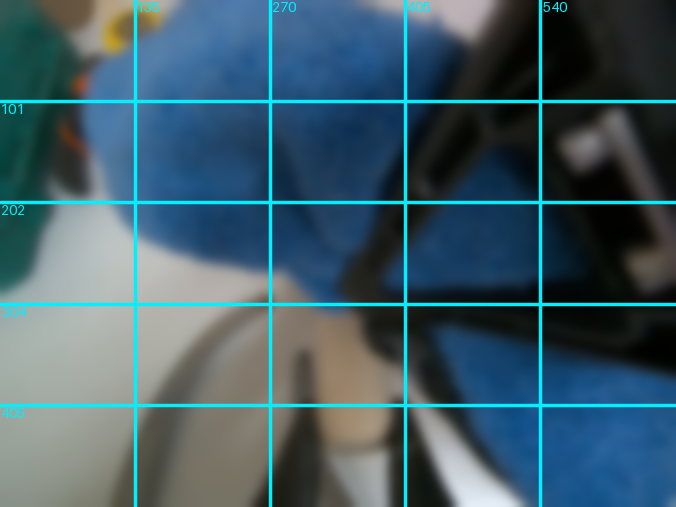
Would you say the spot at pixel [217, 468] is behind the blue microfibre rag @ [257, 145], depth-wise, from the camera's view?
Yes.

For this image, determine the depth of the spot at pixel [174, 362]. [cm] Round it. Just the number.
18

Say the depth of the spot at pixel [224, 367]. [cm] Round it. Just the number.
17

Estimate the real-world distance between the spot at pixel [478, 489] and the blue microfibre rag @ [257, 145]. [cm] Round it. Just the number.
18

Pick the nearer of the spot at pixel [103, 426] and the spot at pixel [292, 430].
spot at pixel [292, 430]

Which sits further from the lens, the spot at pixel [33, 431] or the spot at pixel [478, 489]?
spot at pixel [33, 431]

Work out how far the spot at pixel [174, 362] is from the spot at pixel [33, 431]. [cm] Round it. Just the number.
8

